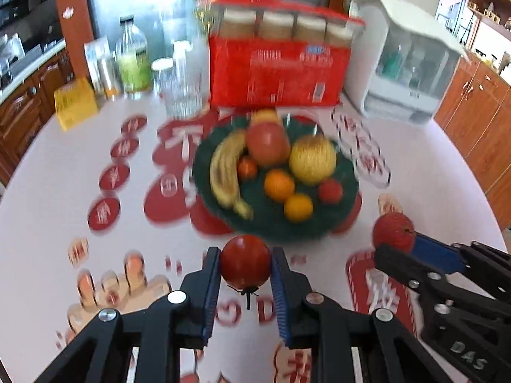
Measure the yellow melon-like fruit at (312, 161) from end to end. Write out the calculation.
True span ≈ 6.9 cm
Opposite edges: (312, 134), (312, 185)
Span in the image = 185 - 134 = 51 px
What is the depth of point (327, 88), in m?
0.41
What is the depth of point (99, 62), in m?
0.38
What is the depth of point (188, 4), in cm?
38.3
